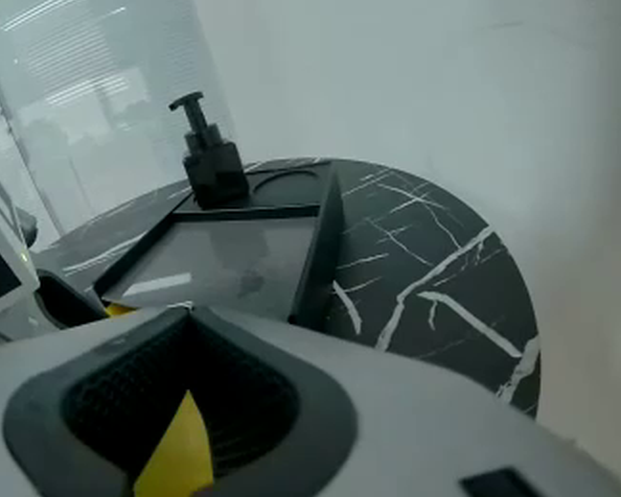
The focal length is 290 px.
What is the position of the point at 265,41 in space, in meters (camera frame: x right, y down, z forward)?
(-0.135, -0.869, 1.029)

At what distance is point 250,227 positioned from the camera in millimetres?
308

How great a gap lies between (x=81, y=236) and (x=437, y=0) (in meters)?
0.791

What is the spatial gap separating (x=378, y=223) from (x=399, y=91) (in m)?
0.304

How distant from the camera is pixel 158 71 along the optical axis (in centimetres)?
95.1

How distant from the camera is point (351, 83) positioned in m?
0.657

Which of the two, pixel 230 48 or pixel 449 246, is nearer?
pixel 449 246

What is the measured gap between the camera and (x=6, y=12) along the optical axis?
0.511 m

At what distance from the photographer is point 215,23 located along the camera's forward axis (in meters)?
0.918

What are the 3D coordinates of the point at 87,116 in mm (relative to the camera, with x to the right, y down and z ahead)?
(-974, -562, 925)

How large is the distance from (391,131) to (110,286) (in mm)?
594

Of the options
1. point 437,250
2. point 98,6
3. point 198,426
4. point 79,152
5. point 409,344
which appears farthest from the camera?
point 79,152

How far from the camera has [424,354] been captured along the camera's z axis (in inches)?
9.43

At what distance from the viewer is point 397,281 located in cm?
30.5

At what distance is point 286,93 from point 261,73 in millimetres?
144

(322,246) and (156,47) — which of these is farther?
(156,47)

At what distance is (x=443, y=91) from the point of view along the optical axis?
1.392 ft

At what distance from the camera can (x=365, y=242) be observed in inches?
14.23

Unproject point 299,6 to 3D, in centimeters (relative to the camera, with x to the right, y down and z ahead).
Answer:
(2.4, -67.6, 66.6)

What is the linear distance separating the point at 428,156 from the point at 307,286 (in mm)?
434

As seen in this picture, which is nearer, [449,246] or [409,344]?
[409,344]

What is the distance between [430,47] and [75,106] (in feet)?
4.464

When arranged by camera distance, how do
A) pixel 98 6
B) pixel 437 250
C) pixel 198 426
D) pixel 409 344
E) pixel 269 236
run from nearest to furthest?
pixel 198 426
pixel 409 344
pixel 269 236
pixel 437 250
pixel 98 6
